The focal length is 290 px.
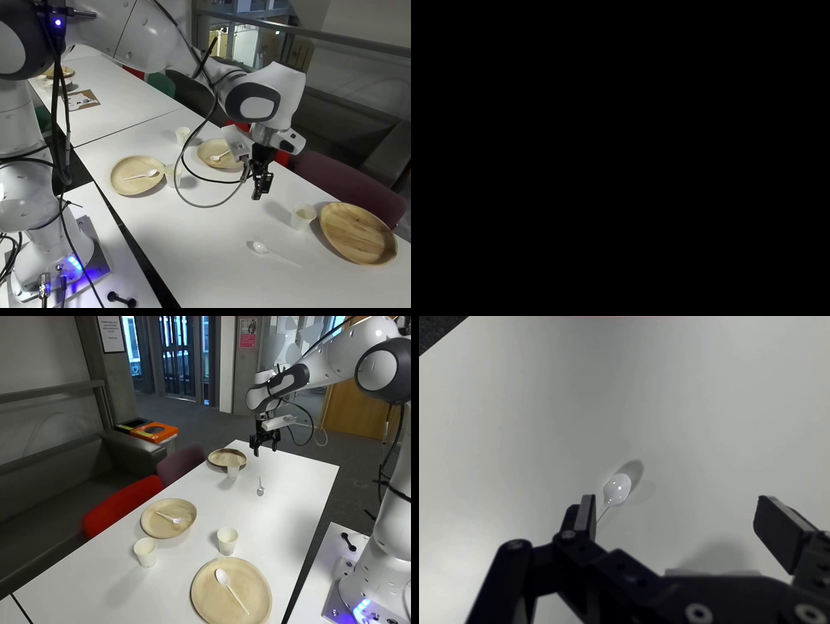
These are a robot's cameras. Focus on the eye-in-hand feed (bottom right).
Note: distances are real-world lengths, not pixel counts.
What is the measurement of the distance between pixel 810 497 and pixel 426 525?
22.95 inches

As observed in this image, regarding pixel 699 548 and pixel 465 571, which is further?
pixel 465 571

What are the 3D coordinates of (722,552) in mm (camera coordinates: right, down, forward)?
(146, 123, 441)

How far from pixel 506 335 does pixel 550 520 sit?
0.27m

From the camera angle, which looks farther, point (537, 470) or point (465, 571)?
point (465, 571)

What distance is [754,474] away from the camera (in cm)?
41.1

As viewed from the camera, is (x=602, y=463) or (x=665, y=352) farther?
(x=602, y=463)

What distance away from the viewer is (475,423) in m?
0.42

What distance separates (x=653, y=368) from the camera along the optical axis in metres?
0.39

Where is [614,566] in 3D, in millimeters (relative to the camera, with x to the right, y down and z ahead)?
(-3, 30, 89)

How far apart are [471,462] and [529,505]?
10.8 centimetres

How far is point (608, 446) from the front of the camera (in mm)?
417

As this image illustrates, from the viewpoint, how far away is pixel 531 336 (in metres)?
0.39

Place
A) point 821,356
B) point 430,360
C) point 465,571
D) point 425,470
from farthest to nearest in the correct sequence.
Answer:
1. point 465,571
2. point 425,470
3. point 430,360
4. point 821,356

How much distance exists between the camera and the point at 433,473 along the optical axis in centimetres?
44.6

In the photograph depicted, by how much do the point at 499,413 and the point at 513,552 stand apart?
0.36m

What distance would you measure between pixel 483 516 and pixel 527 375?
0.751 ft

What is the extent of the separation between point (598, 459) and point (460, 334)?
255mm

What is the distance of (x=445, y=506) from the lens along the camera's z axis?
0.46 metres

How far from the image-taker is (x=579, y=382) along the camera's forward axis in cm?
39.9

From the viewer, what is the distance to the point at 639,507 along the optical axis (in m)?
0.43

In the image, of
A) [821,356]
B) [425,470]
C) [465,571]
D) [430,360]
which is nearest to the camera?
[821,356]

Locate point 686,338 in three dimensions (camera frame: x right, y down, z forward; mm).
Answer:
(79, -169, 377)
